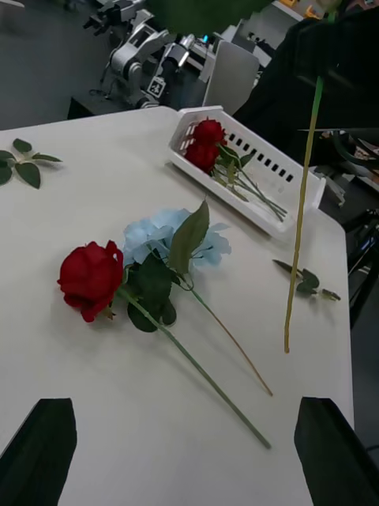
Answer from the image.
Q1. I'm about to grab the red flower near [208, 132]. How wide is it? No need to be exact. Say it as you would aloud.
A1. seven centimetres

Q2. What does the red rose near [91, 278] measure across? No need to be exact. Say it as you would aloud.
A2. nine centimetres

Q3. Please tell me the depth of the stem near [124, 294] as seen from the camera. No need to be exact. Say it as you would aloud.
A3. thirty-seven centimetres

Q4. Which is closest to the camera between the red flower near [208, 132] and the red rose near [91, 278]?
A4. the red rose

